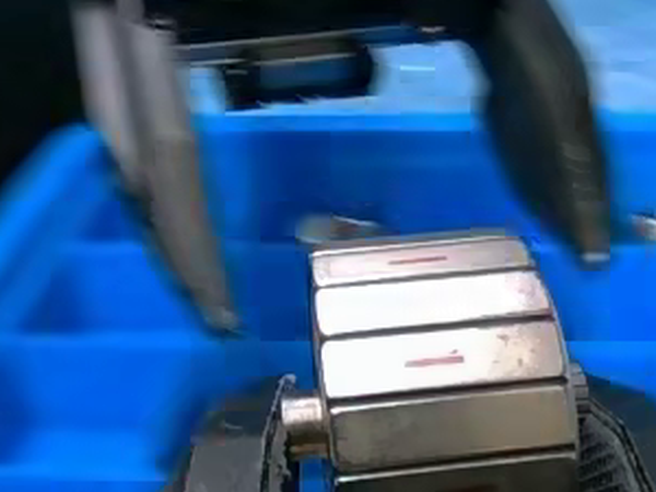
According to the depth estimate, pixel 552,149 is 15.7 cm from the camera.
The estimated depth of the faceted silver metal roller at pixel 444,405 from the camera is 8.3 cm.
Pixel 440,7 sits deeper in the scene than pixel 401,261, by 8.4 cm.
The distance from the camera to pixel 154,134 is 13.8 cm.
